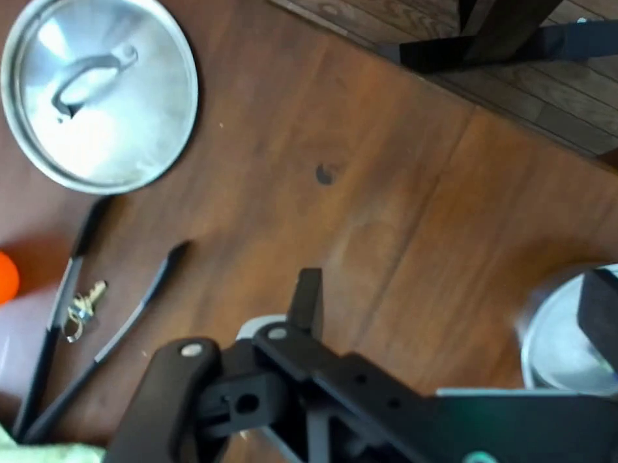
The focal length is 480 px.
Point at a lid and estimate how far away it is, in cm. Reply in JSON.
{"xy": [100, 85], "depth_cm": 45.1}
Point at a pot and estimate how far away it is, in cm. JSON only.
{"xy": [559, 340], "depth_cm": 43.7}
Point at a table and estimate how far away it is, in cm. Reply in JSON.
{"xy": [256, 157], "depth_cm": 45.2}
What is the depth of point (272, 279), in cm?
46.5
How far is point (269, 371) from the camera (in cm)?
11.1
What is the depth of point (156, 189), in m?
0.46
